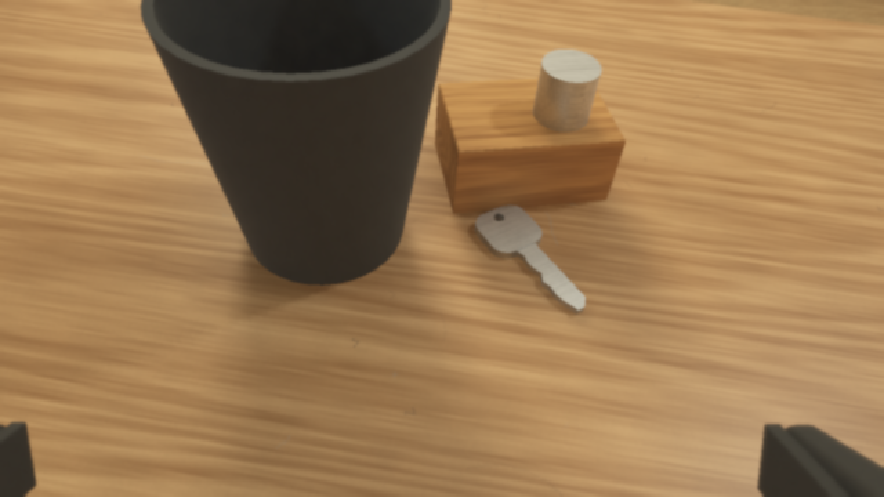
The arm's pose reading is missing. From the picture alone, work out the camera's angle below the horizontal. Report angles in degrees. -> 48 degrees.
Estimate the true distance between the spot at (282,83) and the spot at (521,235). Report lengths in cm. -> 11.4 centimeters.
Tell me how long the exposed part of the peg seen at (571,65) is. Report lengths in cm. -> 2.1 centimeters.
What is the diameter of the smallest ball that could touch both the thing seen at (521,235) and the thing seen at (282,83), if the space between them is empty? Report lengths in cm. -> 2.6 centimeters.
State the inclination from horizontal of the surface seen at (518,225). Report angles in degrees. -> 0 degrees.
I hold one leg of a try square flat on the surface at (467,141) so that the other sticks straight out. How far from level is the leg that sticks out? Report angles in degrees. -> 90 degrees.
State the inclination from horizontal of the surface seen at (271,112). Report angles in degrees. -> 82 degrees.
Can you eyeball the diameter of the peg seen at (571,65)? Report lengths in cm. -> 2.1 centimeters.
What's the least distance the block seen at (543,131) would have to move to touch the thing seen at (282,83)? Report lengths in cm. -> 1.5 centimeters.
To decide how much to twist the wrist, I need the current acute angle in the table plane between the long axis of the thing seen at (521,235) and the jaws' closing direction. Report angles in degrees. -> 58 degrees.
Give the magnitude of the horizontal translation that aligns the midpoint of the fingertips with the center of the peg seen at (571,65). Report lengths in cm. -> 16.6 centimeters.
